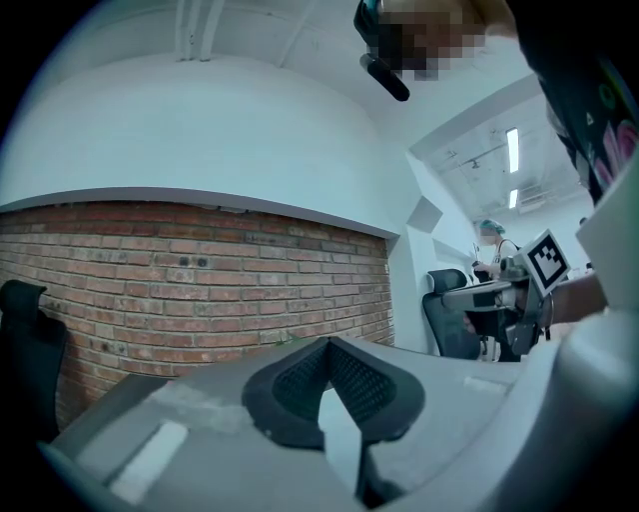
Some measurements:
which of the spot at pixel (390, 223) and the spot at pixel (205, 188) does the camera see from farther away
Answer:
The spot at pixel (390, 223) is the farther one.
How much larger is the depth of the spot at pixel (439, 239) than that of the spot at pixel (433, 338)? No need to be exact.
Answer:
48 cm more distance.
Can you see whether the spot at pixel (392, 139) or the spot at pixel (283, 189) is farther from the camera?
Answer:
My answer is the spot at pixel (392, 139).
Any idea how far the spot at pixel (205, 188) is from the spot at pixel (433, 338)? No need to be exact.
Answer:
Looks like 140 cm.
